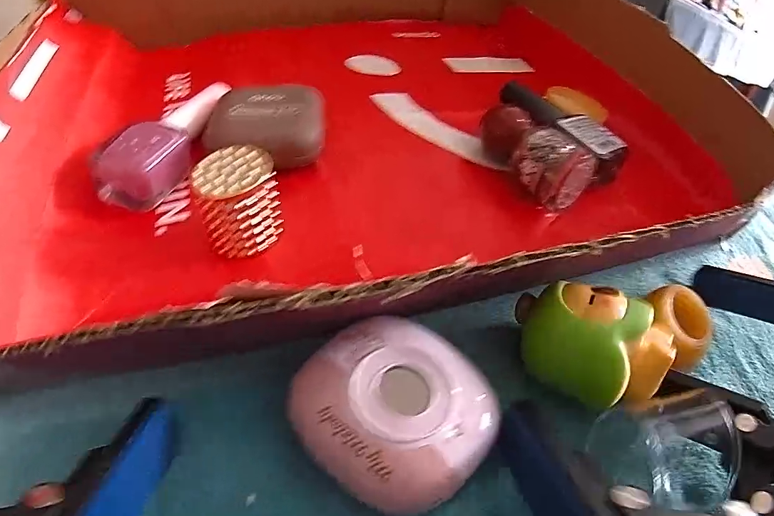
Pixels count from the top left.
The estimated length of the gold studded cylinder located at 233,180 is 3.8 centimetres.
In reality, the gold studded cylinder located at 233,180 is 2.6 centimetres wide.
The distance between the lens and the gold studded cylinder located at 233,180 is 13.2 centimetres.
